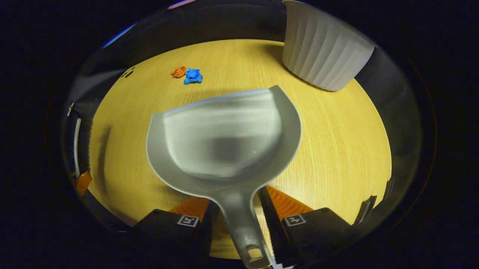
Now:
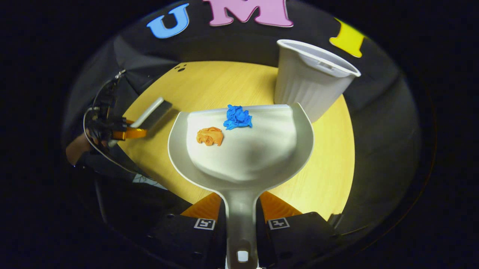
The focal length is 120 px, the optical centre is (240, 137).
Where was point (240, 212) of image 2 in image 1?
moved
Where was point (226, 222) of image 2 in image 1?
on the gripper
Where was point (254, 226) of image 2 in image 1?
on the gripper
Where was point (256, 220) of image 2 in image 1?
on the gripper
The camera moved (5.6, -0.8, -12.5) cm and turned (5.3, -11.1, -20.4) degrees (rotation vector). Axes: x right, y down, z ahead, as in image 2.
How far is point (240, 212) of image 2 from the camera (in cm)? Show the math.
Same point in image 1: it moved, so can't triangulate
Estimated depth ≈ 8.9 cm
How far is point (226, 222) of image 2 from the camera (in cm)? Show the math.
Same point in image 1: it moves with the camera, so can't triangulate
Estimated depth ≈ 7.2 cm
